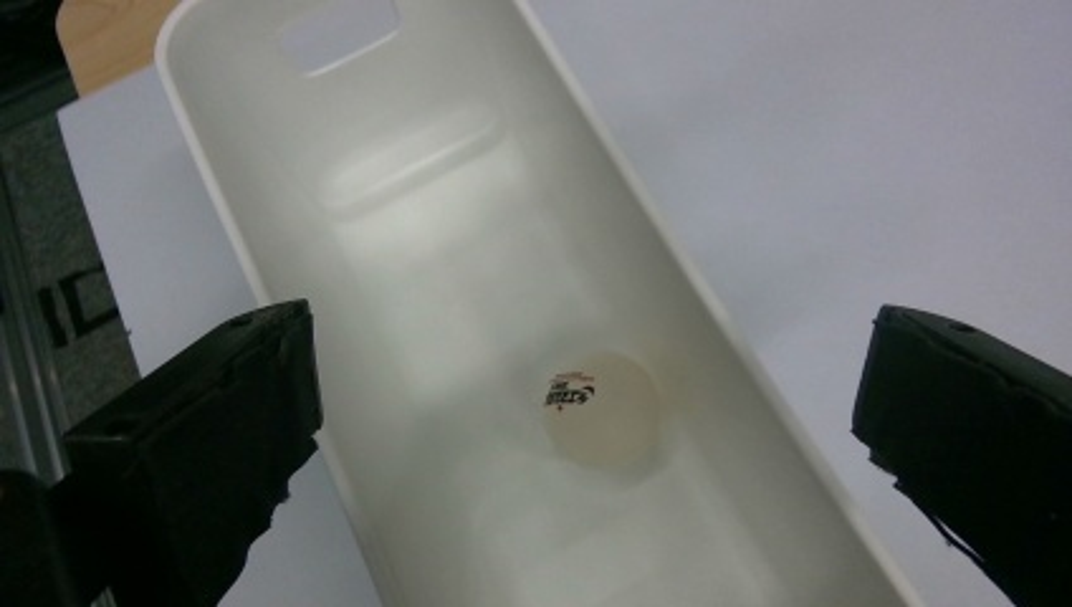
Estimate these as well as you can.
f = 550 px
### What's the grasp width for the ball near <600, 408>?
I'd estimate 4.3 cm.

